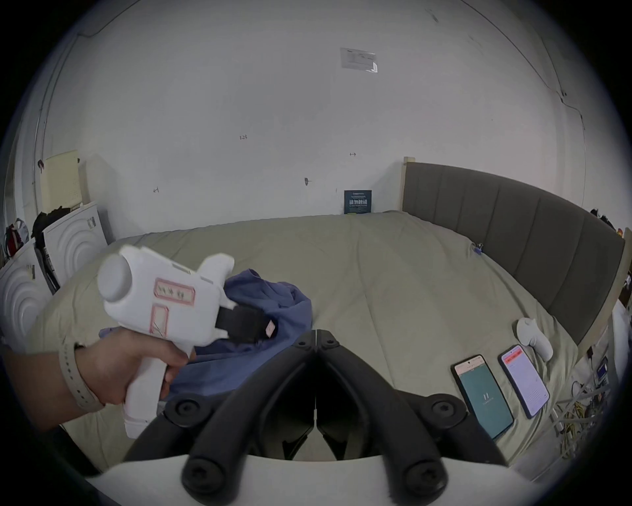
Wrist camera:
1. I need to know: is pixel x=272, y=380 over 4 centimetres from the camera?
yes
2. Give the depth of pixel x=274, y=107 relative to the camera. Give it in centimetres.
Approximately 79.0 centimetres.
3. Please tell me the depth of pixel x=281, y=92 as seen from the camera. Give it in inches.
Around 29.6 inches.
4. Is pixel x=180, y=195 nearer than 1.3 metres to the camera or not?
yes
